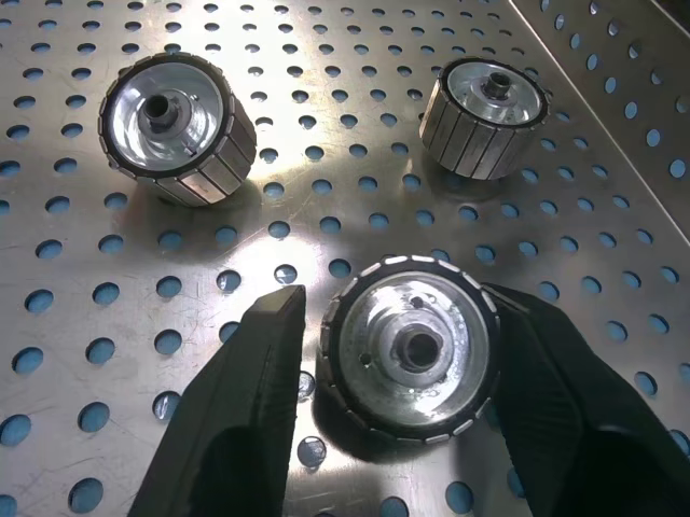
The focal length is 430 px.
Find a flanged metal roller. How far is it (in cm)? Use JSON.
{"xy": [176, 129], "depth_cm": 11.3}
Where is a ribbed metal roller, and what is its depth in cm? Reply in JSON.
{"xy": [487, 108], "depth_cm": 12.9}
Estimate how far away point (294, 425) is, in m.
0.097
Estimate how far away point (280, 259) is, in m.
0.123
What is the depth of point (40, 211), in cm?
12.2
